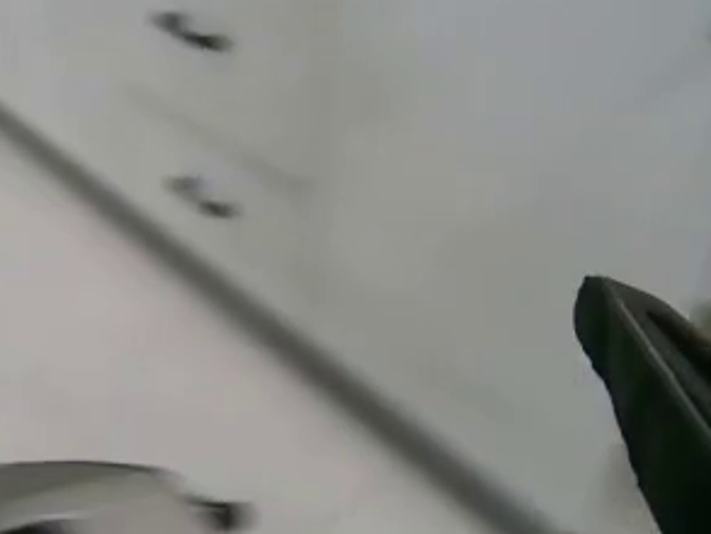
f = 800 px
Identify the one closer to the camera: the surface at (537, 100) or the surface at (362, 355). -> the surface at (537, 100)
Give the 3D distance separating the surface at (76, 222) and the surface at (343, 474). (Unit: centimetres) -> 62.7 centimetres
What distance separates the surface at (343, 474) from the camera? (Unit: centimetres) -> 92.0 centimetres
